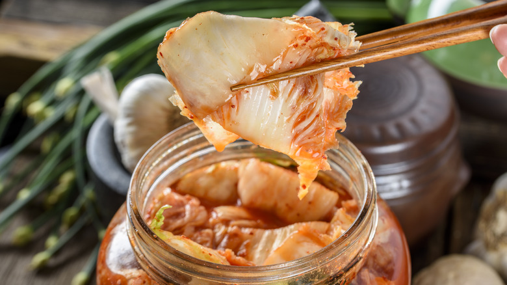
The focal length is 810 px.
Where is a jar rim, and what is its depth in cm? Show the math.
Location: (290, 265)
Endpoints: (127, 198), (376, 218)
Apparent size = sqrt((376 - 127)^2 + (218 - 198)^2) = 250 px
Physical size: about 7.8 cm
Distance = focal length * physical size / apparent size = 810 * 7.8 / 250 = 25.3 cm
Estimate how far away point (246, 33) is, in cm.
23.9
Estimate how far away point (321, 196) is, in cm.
28.0
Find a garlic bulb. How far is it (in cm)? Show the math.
Location: (144, 116)
Endpoints: (124, 165), (161, 75)
Apparent size = sqrt((161 - 124)^2 + (165 - 75)^2) = 97 px
Physical size: about 4.5 cm
Distance = focal length * physical size / apparent size = 810 * 4.5 / 97 = 37.6 cm
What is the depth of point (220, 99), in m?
0.243
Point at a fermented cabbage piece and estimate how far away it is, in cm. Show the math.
Location: (264, 105)
Endpoints: (161, 45), (344, 115)
Apparent size = sqrt((344 - 161)^2 + (115 - 45)^2) = 196 px
Physical size: about 5.9 cm
Distance = focal length * physical size / apparent size = 810 * 5.9 / 196 = 24.4 cm
